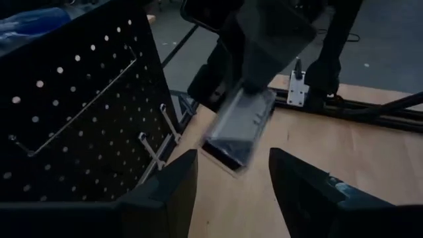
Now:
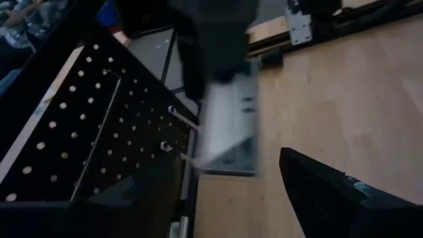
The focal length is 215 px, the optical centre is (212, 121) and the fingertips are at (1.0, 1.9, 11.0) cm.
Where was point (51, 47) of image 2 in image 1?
[102, 12]
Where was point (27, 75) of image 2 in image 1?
[71, 25]
